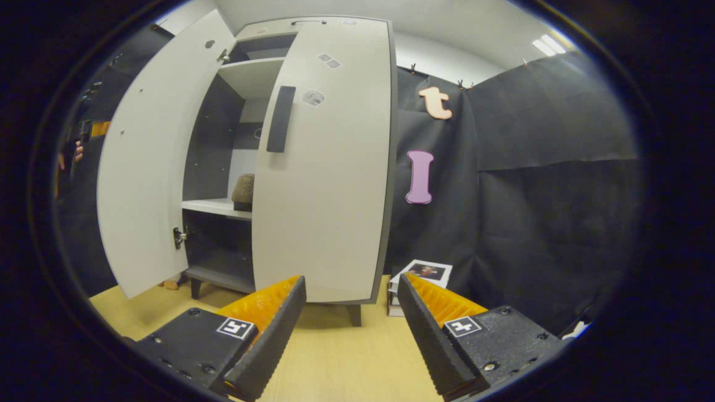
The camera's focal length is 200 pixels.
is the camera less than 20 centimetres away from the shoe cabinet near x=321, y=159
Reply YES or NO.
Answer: NO
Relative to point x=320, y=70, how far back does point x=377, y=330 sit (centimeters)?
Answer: 5.8 centimetres
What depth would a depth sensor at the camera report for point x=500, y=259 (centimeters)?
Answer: 86.7 centimetres
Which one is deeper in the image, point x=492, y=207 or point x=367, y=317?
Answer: Point x=492, y=207
